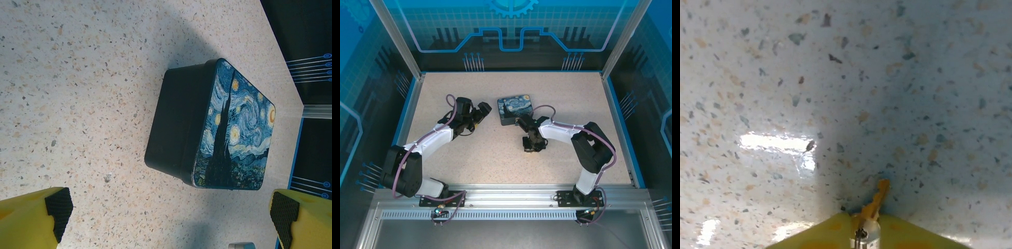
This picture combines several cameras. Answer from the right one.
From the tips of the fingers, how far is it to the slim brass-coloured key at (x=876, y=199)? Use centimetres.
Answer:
1.4 centimetres
